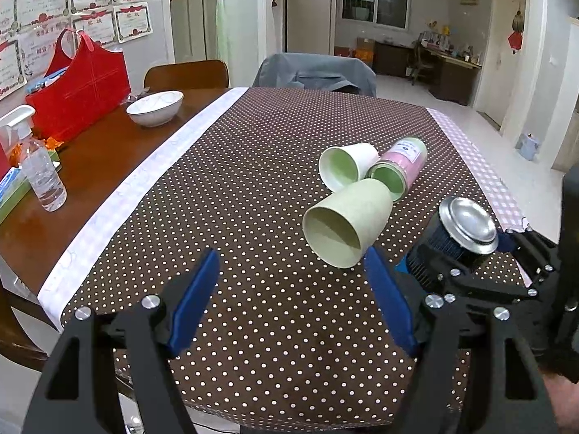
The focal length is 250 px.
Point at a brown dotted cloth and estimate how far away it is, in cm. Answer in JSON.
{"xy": [294, 347], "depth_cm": 20.2}
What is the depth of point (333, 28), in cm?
324.0
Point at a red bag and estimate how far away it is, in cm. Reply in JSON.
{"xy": [93, 85], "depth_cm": 62.0}
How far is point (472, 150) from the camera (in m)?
0.526
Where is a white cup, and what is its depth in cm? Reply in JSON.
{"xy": [342, 165], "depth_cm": 38.8}
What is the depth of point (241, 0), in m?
1.845
